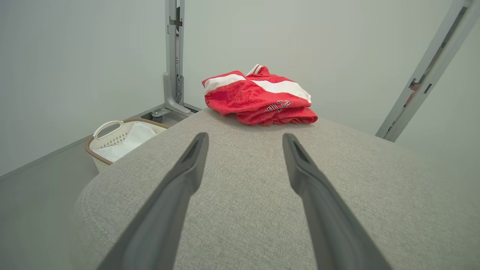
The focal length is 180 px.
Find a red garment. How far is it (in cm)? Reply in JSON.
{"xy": [267, 99], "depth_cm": 35.3}
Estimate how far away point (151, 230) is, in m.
0.057
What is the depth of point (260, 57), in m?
0.790
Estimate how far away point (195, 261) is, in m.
0.184
